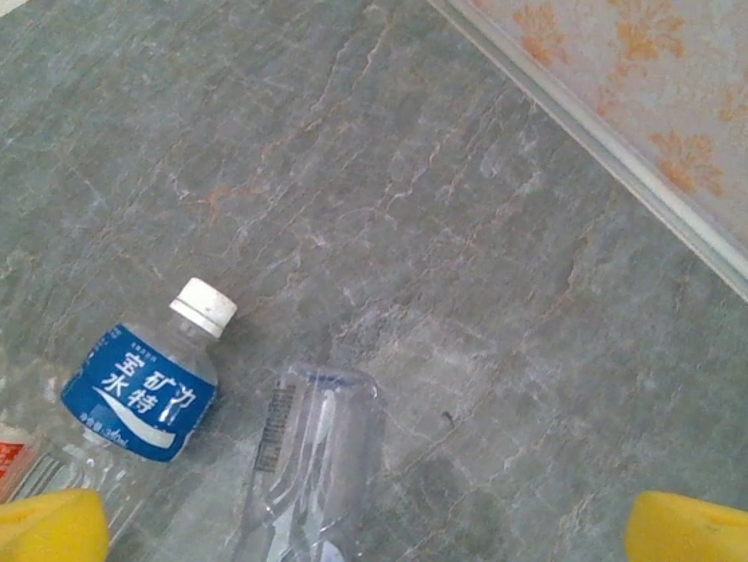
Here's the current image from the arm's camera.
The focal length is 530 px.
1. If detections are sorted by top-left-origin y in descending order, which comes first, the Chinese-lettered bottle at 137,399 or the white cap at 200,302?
the Chinese-lettered bottle
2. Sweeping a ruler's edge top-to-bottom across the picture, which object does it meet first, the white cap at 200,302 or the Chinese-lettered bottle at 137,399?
the white cap
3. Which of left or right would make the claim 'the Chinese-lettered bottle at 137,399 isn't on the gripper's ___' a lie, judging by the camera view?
left
